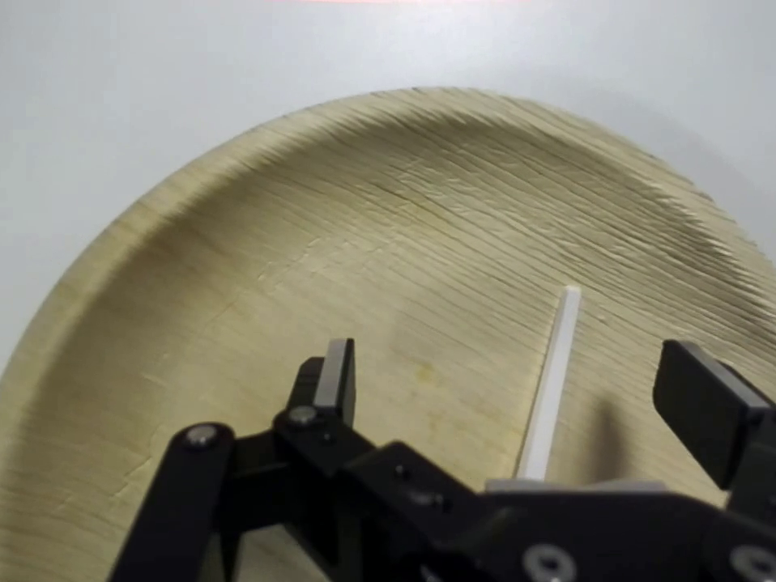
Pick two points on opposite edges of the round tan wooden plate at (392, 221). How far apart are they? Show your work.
Real size: about 21.1 cm
Opposite edges: (7, 367), (772, 267)
Size in the image = sqrt((772 - 7)^2 + (367 - 267)^2) = 772 px
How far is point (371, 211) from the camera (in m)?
0.178
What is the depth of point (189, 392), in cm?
17.3
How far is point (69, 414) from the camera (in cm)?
15.7
